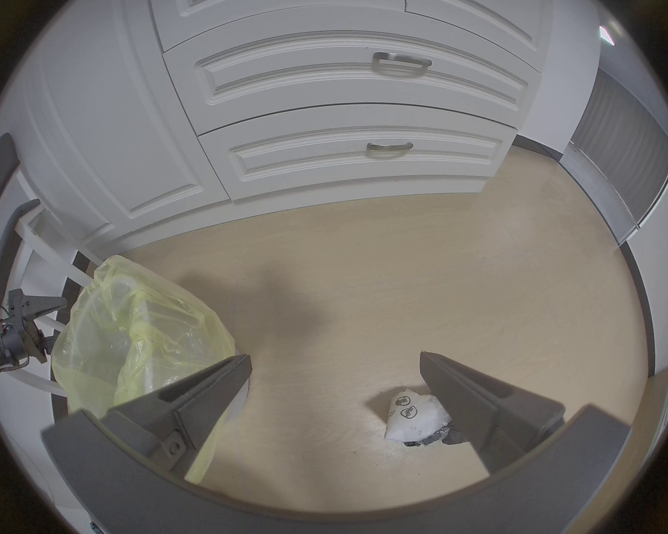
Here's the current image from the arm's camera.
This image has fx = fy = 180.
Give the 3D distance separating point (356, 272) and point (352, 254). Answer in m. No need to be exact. 0.05 m
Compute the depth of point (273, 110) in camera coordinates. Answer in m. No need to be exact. 0.26 m
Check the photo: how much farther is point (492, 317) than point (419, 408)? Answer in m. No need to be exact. 0.12 m
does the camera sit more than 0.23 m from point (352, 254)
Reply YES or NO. YES
